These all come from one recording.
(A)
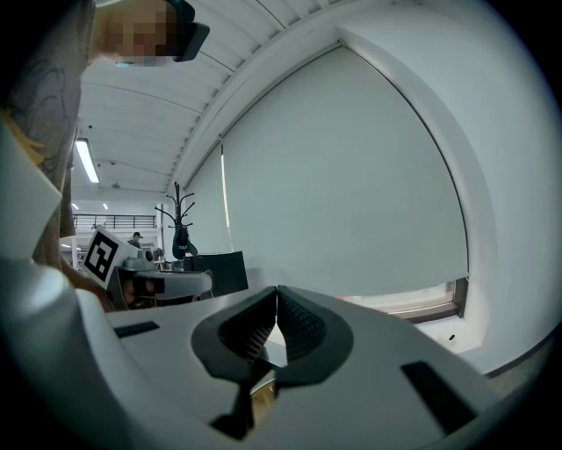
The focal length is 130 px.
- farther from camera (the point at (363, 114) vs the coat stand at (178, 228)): coat stand at (178, 228)
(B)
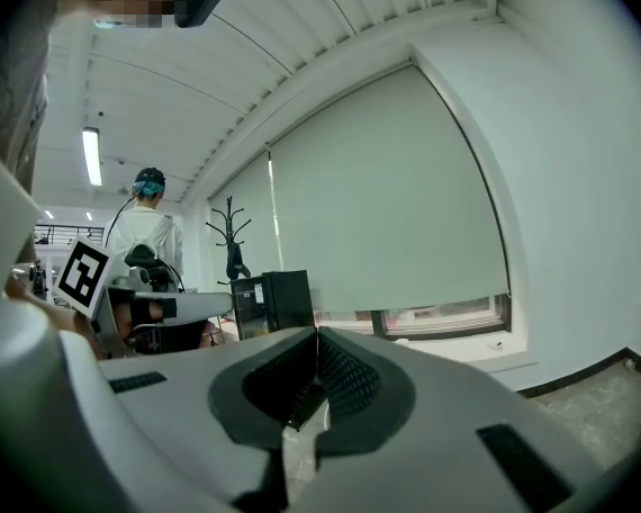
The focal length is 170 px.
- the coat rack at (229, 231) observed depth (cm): 128.4
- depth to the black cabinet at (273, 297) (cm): 93.2
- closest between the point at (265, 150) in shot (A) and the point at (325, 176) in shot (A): point at (325, 176) in shot (A)
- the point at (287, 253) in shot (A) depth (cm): 90.4
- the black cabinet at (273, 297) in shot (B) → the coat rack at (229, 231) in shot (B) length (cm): 73.4
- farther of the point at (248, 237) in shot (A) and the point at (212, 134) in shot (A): point at (212, 134) in shot (A)
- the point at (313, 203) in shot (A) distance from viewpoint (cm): 78.6
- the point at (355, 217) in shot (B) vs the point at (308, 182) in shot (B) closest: point at (355, 217) in shot (B)
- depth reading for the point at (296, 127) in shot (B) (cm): 148.2
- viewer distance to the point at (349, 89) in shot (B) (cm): 111.6
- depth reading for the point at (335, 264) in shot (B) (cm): 131.9
